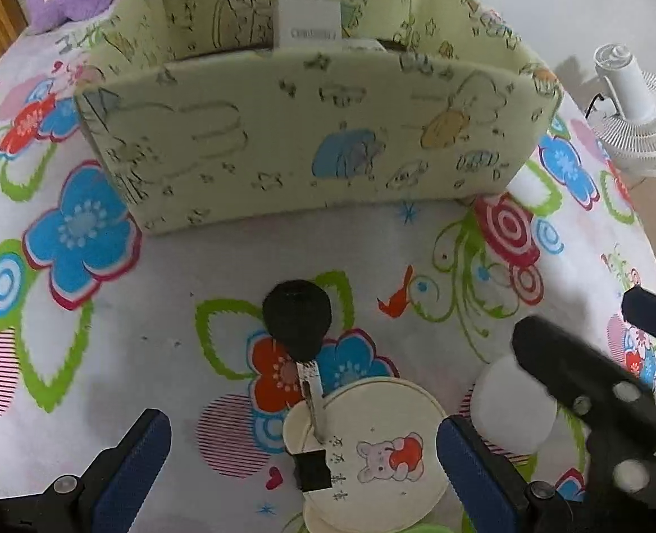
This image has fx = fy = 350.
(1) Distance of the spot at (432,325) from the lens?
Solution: 16.7 cm
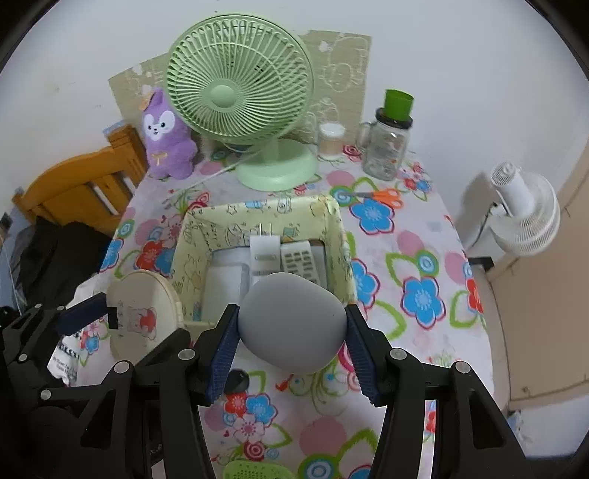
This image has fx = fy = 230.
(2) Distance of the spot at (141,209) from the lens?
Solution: 42.1 cm
